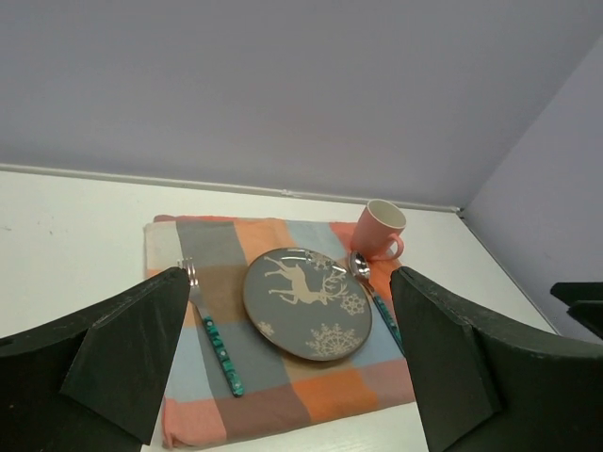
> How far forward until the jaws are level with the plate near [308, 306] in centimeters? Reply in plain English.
19.0 cm forward.
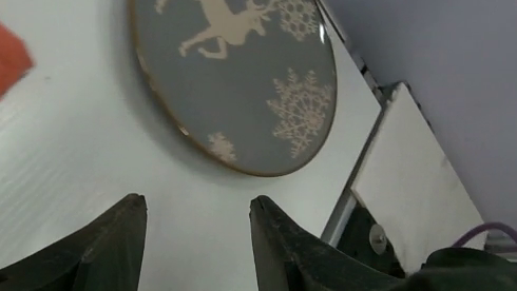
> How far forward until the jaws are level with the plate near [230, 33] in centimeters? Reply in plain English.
19.1 cm forward.
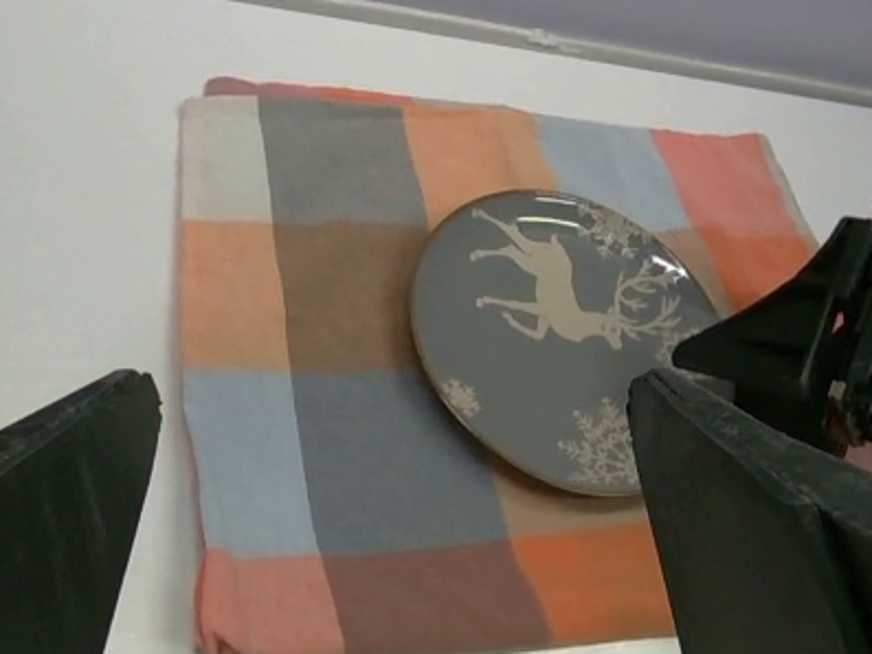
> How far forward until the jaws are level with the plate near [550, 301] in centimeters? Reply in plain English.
25.0 cm forward.
